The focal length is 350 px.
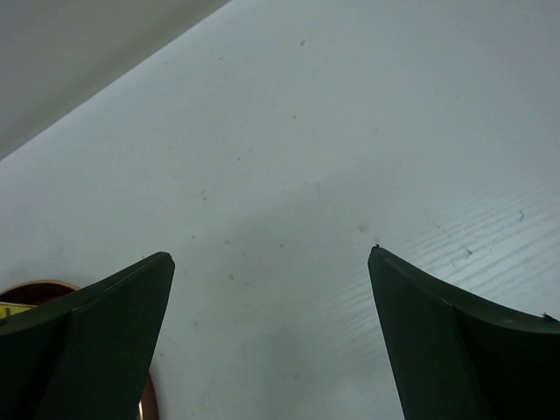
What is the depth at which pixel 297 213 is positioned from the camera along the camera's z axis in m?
0.263

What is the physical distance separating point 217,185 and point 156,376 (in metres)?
0.158

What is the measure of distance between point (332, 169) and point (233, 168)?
91 millimetres

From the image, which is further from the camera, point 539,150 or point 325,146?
point 325,146

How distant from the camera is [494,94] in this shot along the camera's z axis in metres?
0.242

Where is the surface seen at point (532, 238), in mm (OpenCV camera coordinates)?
(147, 15, 199)

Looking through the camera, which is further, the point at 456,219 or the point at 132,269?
the point at 456,219

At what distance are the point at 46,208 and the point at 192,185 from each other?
0.200m

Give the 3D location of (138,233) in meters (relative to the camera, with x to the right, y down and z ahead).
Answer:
(-0.133, 0.019, 0.318)

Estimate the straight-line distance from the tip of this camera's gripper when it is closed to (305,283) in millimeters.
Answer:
97

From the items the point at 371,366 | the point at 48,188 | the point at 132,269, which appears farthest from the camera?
the point at 48,188

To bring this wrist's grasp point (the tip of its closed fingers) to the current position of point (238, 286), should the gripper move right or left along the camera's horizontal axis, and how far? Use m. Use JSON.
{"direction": "left", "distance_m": 0.027}

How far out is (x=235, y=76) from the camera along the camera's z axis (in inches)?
13.98

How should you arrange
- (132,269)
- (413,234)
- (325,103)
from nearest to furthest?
(132,269) → (413,234) → (325,103)

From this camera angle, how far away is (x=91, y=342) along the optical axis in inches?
3.37

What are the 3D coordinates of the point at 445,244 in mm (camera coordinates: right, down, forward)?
(103, 20, 215)

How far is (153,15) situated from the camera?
0.422 metres

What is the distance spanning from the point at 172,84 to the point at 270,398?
0.338 m

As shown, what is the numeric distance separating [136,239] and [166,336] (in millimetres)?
99

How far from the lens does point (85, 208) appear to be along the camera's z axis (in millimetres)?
362

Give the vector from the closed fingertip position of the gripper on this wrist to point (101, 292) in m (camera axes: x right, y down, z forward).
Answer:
(-0.046, 0.003, -0.052)

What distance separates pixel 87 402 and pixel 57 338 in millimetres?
23

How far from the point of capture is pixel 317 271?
24.0 cm

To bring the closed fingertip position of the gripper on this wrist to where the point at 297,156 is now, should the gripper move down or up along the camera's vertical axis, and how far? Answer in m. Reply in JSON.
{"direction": "up", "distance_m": 0.066}

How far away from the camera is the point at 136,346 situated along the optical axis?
112 mm

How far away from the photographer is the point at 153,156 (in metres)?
0.354

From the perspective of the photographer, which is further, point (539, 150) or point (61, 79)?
point (61, 79)
